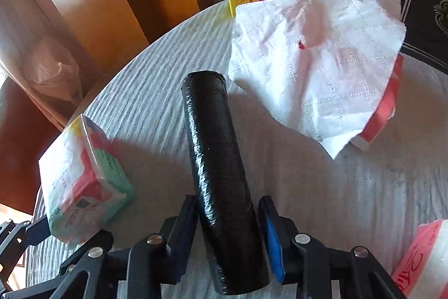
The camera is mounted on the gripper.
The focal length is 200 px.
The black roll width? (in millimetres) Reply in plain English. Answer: To fit around the black roll, the fingers should spread 29 mm.
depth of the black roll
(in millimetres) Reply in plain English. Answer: The camera is separated from the black roll by 98 mm.
